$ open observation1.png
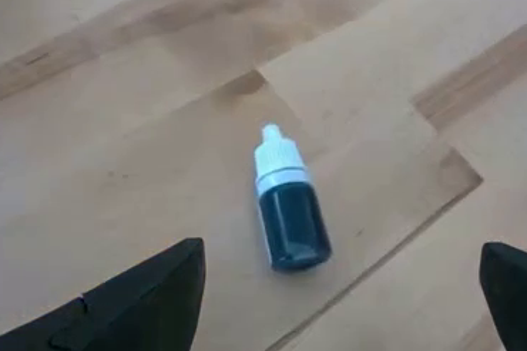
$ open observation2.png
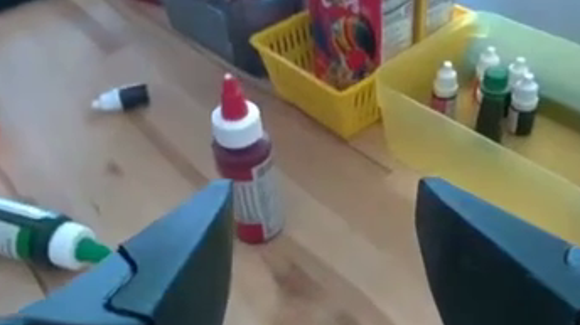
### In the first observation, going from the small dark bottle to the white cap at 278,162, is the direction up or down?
up

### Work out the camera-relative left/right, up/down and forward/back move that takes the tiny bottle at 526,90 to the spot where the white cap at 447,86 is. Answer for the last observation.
left: 0.049 m, up: 0.004 m and forward: 0.024 m

